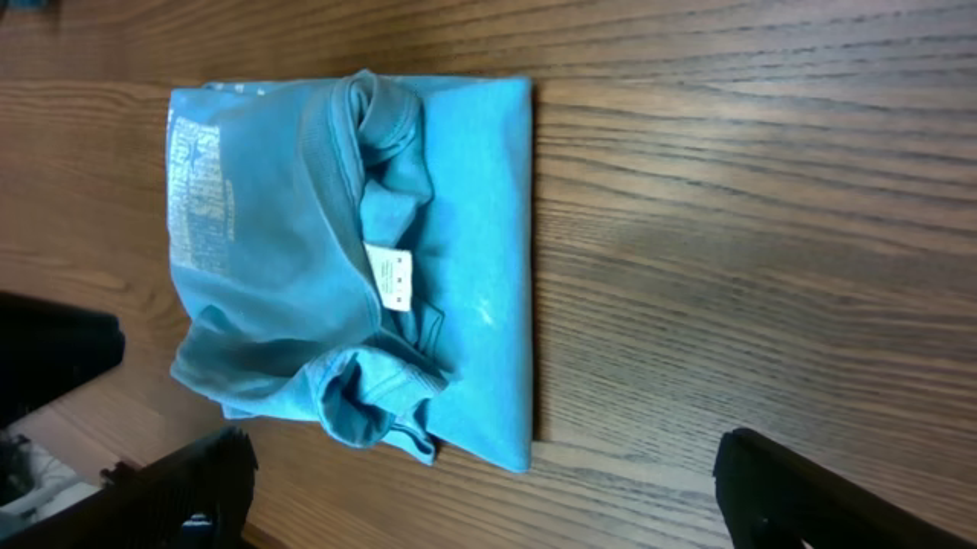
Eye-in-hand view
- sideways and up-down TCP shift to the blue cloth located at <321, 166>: 6.9cm left, 2.5cm up
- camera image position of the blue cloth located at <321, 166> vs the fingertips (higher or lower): higher
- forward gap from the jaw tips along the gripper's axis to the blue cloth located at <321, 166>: 13.5cm
